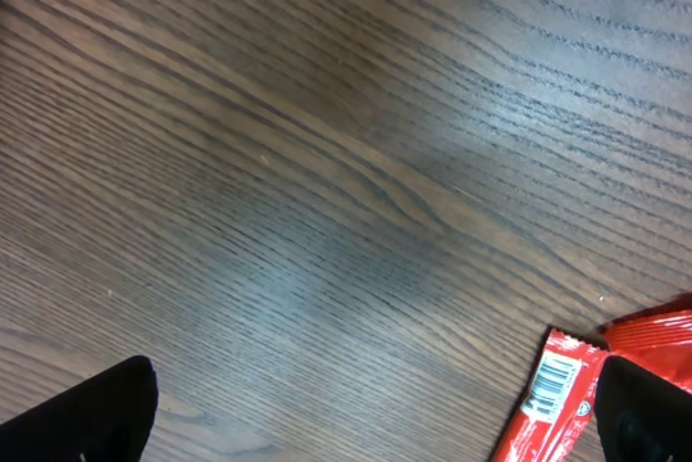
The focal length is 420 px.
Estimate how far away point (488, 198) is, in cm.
16.2
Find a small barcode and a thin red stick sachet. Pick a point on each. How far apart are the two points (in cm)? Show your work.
Small barcode: at (556, 372), depth ~ 18.6 cm
Thin red stick sachet: at (554, 412), depth ~ 19.1 cm
Offset across the image ~ 2.0 cm
Depth offset = 19.1 - 18.6 = 0.5 cm
Distance = sqrt(offset across the image**2 + depth offset**2) = sqrt(2.0**2 + 0.5**2) = 2.1 cm
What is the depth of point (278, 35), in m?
0.15
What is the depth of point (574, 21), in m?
0.14
